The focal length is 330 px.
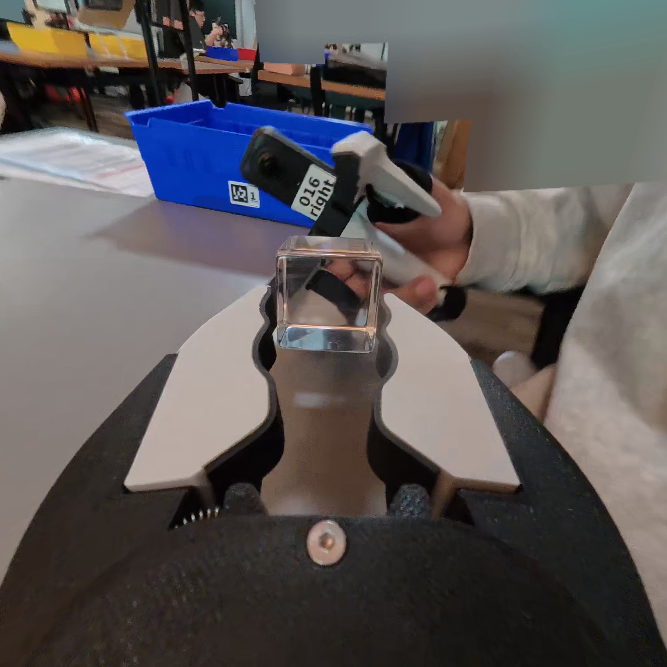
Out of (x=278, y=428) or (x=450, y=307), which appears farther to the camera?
(x=450, y=307)

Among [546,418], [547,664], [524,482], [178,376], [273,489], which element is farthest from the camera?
[546,418]

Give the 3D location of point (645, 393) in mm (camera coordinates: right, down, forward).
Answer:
(187, 35, 201)

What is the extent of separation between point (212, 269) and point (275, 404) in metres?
0.291

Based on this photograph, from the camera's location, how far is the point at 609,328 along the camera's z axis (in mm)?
229

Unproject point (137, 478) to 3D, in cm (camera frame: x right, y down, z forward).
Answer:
(-3.7, 2.7, 6.4)

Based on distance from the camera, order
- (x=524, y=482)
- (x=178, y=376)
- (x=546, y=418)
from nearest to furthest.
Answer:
(x=524, y=482)
(x=178, y=376)
(x=546, y=418)

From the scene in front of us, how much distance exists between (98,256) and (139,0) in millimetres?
987

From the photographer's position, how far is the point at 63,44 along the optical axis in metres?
1.719

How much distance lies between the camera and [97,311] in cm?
26.6

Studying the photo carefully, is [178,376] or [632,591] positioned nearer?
[632,591]

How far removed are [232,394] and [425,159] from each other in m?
2.101

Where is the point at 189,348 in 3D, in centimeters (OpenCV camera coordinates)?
(-4.1, 0.4, 9.5)

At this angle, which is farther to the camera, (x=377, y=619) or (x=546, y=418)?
(x=546, y=418)

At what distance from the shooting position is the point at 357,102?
1463 millimetres

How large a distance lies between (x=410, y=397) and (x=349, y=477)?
13.0 centimetres

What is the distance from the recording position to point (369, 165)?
0.147 meters

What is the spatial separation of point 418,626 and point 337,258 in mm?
100

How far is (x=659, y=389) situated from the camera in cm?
19.5

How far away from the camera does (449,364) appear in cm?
9.0

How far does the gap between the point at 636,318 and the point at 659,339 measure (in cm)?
1.9

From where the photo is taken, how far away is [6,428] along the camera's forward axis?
7.34 inches

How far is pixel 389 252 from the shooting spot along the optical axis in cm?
22.1
